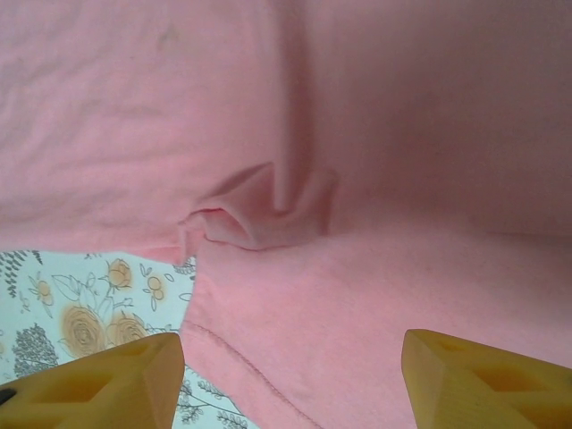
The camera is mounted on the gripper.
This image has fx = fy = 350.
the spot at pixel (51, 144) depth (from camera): 20.8 cm.
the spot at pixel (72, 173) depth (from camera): 20.4 cm.
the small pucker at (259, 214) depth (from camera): 14.5 cm.
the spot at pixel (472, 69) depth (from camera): 12.1 cm.
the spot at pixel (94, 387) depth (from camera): 7.2 cm.
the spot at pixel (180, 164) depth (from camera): 17.4 cm.
